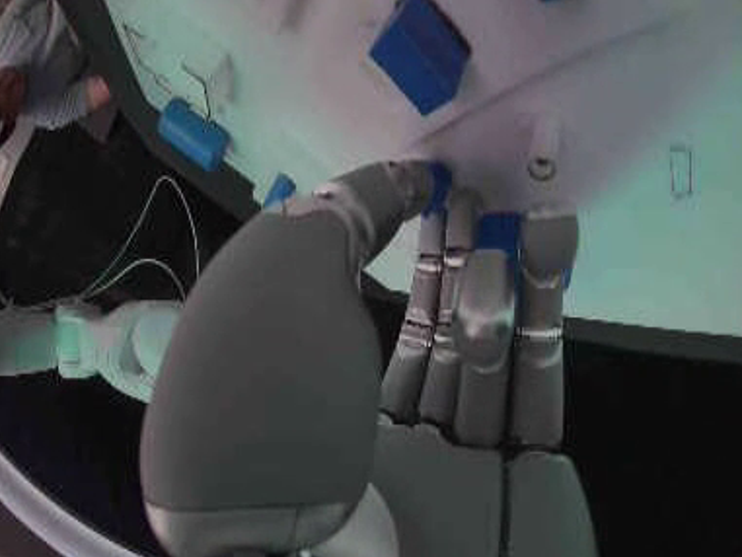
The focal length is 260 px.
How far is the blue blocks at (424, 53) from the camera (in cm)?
5.6
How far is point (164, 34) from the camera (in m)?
0.100
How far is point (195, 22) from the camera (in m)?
0.095
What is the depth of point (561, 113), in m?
0.064
